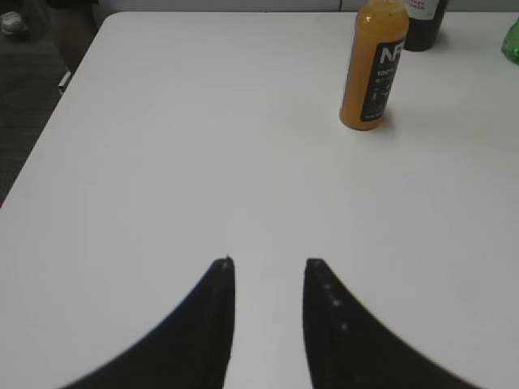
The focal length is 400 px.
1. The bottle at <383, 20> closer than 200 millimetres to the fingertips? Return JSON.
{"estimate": false}
